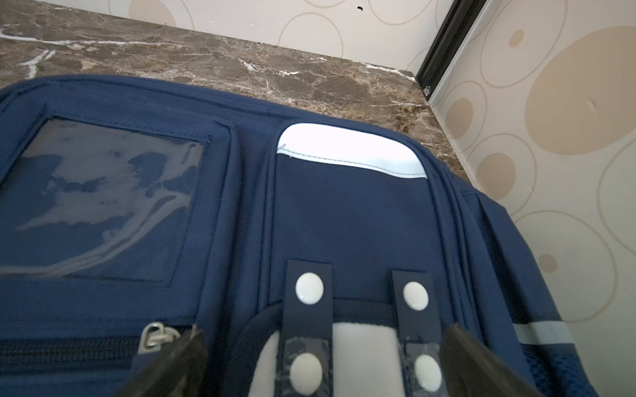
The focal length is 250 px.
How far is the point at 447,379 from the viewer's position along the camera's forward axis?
89 millimetres

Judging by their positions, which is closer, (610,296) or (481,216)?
(481,216)

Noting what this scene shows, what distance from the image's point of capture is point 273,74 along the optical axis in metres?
0.31

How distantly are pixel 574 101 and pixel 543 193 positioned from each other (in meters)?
0.09

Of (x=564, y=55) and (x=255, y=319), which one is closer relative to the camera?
(x=255, y=319)

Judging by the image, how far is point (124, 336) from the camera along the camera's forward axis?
101 millimetres

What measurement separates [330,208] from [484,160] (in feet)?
0.96

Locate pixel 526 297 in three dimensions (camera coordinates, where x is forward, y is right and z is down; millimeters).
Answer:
(148, 127, 56)

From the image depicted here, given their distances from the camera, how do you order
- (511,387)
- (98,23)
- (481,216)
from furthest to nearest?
(98,23)
(481,216)
(511,387)

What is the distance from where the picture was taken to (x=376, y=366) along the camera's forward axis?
11.5 cm

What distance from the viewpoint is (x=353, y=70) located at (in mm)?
362

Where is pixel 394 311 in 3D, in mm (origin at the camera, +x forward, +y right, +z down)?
(131, 41, 56)

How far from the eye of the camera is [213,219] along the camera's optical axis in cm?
13.6

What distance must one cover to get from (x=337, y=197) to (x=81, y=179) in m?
0.14

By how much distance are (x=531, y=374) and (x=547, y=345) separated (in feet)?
0.06

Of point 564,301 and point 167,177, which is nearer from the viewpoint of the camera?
point 167,177

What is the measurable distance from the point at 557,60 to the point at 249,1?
1.233 feet

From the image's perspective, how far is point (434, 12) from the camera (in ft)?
1.22

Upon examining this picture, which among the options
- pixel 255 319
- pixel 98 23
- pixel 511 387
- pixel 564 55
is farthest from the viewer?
pixel 98 23

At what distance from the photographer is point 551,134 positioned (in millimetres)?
265

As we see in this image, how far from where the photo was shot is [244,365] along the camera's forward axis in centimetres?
10.2

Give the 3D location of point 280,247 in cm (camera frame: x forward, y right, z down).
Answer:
(13.4, -2.0, 2.4)

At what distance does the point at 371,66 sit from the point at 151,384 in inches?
16.15
